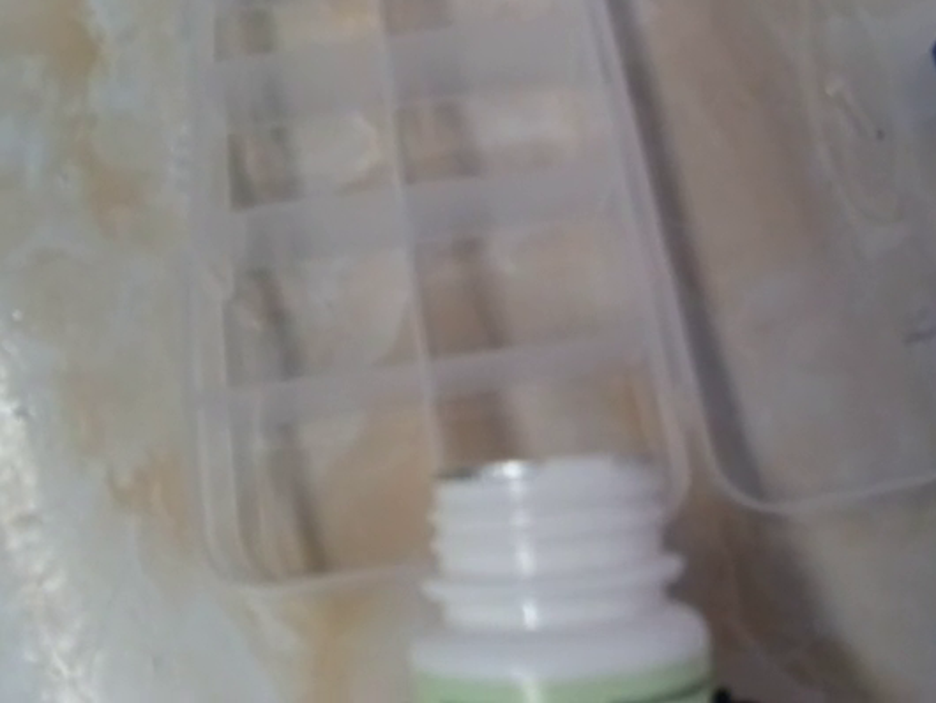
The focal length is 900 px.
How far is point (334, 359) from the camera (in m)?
0.133
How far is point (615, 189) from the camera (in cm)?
14.5
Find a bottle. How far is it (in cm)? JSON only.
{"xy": [558, 613], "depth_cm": 7.6}
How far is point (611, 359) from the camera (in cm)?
13.6
